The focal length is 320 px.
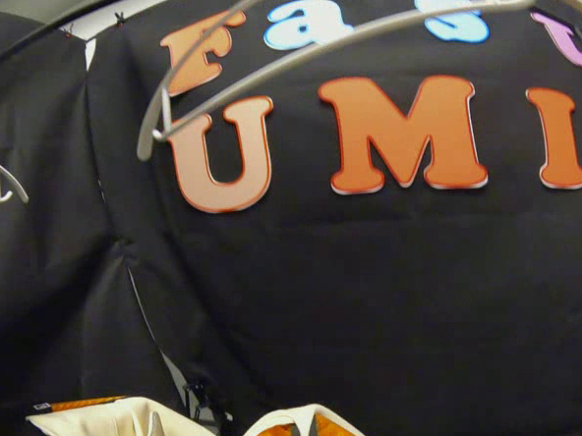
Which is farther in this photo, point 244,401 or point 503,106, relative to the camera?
point 244,401

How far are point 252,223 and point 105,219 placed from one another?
0.480 meters

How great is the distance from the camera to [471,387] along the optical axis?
67.3 cm

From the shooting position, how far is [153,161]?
2.929 ft

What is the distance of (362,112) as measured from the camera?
0.701 metres

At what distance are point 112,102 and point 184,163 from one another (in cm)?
40.5

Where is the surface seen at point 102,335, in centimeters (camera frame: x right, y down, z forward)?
(-58.0, 37.2, 76.5)

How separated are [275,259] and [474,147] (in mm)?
592

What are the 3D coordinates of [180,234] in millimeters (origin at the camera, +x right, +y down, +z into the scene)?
(-325, 45, 887)

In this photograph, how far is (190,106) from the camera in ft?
2.654

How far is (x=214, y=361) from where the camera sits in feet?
2.991

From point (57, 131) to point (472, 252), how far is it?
1.305 m

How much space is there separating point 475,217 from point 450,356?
42.6cm

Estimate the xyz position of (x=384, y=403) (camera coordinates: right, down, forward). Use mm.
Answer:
(284, 613, 749)

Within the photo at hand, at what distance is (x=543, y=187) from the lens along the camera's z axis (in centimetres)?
59.9

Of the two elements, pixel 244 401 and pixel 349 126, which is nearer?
pixel 349 126

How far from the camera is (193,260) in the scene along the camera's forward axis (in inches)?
34.51

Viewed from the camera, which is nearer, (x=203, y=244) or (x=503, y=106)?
(x=503, y=106)

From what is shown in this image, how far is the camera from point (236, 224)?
2.669 ft

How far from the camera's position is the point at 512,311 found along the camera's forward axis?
2.077 feet

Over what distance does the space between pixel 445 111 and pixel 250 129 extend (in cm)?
48.1
